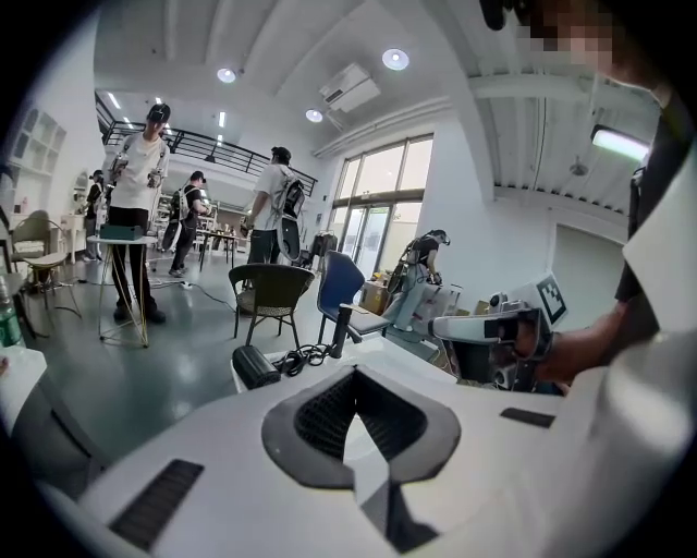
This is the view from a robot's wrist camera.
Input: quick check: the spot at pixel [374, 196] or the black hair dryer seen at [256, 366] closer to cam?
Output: black hair dryer seen at [256, 366]
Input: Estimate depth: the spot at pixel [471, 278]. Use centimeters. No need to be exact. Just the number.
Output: 235
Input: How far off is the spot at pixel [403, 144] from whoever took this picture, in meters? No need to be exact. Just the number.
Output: 3.66
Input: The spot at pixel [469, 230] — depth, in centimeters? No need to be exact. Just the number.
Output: 239
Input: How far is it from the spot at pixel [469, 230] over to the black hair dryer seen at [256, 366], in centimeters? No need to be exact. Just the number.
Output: 321
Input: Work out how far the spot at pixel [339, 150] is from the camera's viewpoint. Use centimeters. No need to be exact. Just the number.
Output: 494
